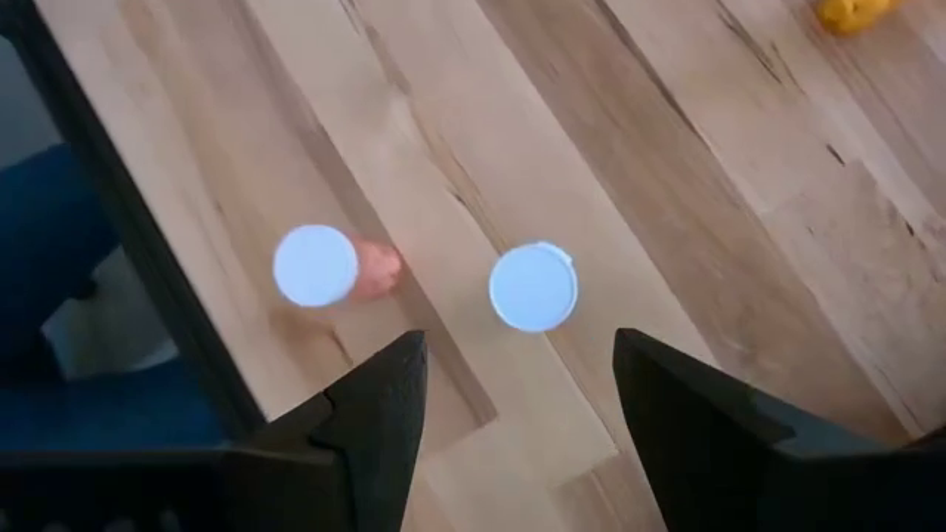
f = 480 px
Prompt: Robot, how far are your fingertips from the salmon bottle (centimetres)? Round it. Write numbers in words.
Response: Seven centimetres

